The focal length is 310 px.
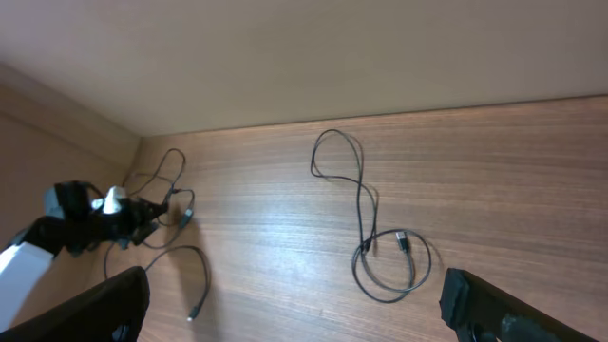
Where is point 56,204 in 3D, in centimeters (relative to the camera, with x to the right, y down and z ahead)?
(-44.3, 6.2, 55.3)

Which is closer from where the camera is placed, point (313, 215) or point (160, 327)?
point (313, 215)

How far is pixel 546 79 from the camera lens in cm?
44.3

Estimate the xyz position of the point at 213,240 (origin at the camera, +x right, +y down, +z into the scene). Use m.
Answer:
(-0.197, 0.159, 0.694)

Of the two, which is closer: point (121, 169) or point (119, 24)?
point (119, 24)

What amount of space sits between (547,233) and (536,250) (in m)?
0.029

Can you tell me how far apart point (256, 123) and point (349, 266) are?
411mm

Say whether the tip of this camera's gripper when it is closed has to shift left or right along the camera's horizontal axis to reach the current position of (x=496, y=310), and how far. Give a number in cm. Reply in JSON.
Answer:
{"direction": "right", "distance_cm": 4.7}

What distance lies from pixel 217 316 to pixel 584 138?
2.271ft

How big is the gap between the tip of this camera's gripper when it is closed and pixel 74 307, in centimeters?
5.7

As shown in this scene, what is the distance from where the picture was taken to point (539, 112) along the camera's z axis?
47.9cm

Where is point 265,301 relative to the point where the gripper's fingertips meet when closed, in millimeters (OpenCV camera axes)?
(-66, 212, 482)

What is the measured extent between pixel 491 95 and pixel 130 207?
0.714 m

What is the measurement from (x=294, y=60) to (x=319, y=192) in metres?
0.252

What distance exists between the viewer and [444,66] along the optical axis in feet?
1.502

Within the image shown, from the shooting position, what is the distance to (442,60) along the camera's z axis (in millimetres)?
449

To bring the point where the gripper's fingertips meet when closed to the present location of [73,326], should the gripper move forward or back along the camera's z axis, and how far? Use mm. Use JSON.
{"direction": "back", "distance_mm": 32}

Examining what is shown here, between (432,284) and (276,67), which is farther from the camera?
(276,67)

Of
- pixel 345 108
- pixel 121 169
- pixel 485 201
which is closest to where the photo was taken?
pixel 485 201

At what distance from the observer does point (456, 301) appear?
3.54 inches

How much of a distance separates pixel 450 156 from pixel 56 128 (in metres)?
0.944

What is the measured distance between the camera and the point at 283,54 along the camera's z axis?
502 mm

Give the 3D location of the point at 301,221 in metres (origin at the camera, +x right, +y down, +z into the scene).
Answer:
(0.002, 0.101, 0.607)

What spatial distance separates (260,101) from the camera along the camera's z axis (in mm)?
655

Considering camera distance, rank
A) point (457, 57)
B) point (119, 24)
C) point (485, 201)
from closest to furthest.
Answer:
1. point (457, 57)
2. point (485, 201)
3. point (119, 24)

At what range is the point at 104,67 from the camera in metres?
0.641

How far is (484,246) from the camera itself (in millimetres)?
447
